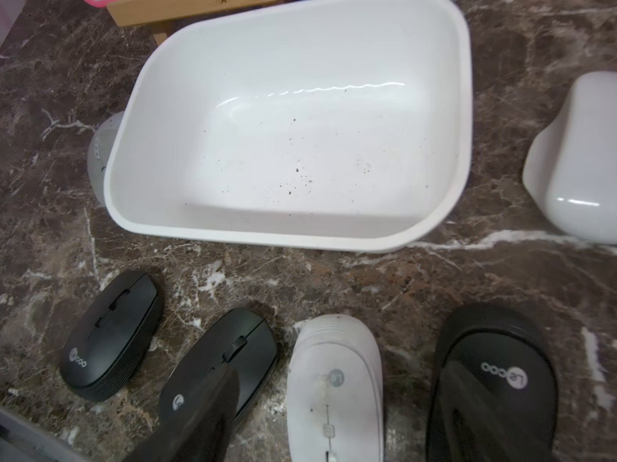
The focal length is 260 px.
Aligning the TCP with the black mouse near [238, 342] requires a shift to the left.
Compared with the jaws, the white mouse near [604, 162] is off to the right.
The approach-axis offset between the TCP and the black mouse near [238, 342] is 7 centimetres.
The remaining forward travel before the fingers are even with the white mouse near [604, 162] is 8 centimetres.
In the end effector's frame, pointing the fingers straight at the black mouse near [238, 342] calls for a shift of 7 centimetres to the left and 6 centimetres down.
